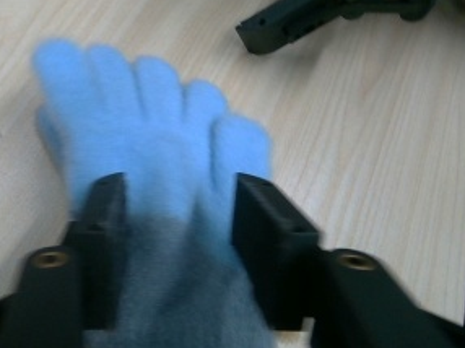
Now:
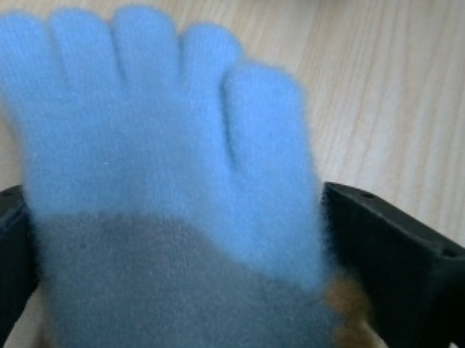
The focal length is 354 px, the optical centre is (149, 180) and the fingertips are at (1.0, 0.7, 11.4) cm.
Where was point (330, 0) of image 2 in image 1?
[295, 82]
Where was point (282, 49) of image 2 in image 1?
[256, 110]
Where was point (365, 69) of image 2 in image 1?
[312, 137]
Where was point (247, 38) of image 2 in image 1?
[232, 97]
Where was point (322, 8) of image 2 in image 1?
[288, 87]
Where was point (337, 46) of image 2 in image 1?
[295, 116]
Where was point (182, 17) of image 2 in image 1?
[185, 72]
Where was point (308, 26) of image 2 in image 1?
[276, 97]
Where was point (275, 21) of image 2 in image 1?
[254, 89]
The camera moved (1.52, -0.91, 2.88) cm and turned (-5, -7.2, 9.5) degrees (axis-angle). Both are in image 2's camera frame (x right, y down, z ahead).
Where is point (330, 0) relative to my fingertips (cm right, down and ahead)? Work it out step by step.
Same point in image 1: (295, 82)
Lens distortion: small
Without the rotation = (295, 82) rotated by (5, 7.2, -9.5) degrees = (333, 12)
Parallax in y = 12 - 0 = 12 px
Pixels from centre = 12 - 180 = -168 px
Depth = (focal length · move down - pixels from centre · move ahead) / parallax = (354 · (-0.91) - (-168) · 2.88) / 12 = (-322.14 - (-483.84)) / 12 = 161.7 / 12 = 13.5 cm
Right of the camera = (x - centre x) · depth / focal length = (330 - 149) · 13.5 / 354 = 6.9 cm
Down from the camera = (y - centre y) · depth / focal length = (0 - 180) · 13.5 / 354 = -6.9 cm
Offset = (right, down, depth) - fingertips = (6.9, -6.9, 13.5) - (1.0, 0.7, 11.4) = (5.9, -7.6, 2.1) cm
Between the fingers? no
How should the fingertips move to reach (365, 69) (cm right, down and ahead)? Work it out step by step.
Same point in image 1: (312, 137)
Lens distortion: small
Without the rotation = (312, 137) rotated by (5, 7.2, -9.5) degrees = (360, 68)
Parallax in x = 360 - 365 = -5 px, too small to triangulate
Depth ≈ 12.3 cm
Right of the camera = (x - centre x) · depth / focal length = (365 - 149) · 12.3 / 354 = 7.5 cm
Down from the camera = (y - centre y) · depth / focal length = (69 - 180) · 12.3 / 354 = -3.9 cm
Offset = (right, down, depth) - fingertips = (7.5, -3.9, 12.3) - (1.0, 0.7, 11.4) = (6.5, -4.6, 0.9) cm
Between the fingers? no
